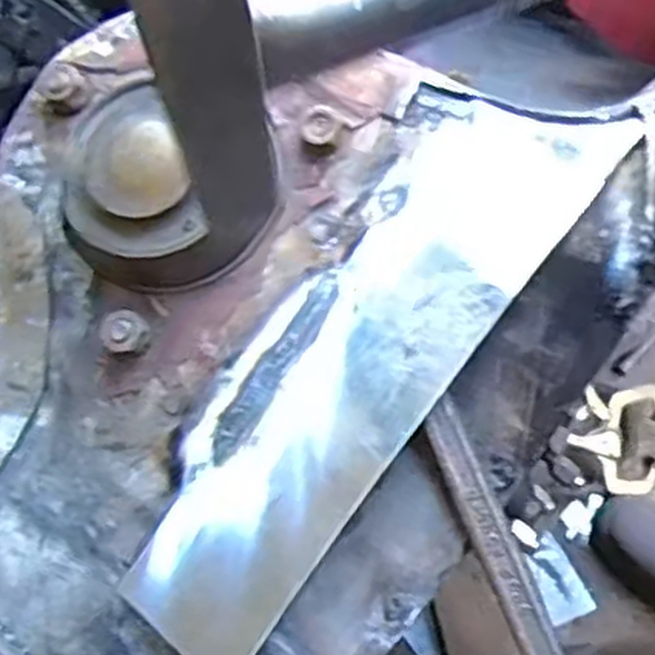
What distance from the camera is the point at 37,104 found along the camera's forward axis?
0.343 m

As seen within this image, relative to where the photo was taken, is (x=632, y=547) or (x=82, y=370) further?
(x=632, y=547)

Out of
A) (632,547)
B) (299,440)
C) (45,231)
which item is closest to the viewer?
(299,440)

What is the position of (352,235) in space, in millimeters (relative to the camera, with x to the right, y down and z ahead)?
(9, -32, 312)

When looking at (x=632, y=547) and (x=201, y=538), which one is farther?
(x=632, y=547)

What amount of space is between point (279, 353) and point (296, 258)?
34 millimetres

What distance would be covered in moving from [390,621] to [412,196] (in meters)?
0.143

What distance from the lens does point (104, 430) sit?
0.320m

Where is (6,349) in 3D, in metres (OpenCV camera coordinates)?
(-0.116, 0.008, 0.334)

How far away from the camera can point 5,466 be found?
1.086 ft

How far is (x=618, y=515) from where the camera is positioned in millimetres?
1252

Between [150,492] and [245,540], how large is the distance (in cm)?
4.1

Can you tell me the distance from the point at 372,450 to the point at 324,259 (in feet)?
0.224

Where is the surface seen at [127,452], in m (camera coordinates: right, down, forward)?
(-0.070, 0.044, 0.318)

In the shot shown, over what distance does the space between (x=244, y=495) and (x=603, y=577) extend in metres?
1.087

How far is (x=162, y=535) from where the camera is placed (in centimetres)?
30.6

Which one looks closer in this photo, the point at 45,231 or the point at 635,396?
the point at 45,231

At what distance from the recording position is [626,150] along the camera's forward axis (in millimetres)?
309

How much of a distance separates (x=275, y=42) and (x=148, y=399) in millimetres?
160

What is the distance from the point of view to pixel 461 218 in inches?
12.13

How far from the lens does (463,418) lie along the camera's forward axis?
0.299 metres

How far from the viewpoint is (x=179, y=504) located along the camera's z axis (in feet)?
1.007

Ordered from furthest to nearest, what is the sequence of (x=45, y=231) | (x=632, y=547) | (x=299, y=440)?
(x=632, y=547) → (x=45, y=231) → (x=299, y=440)
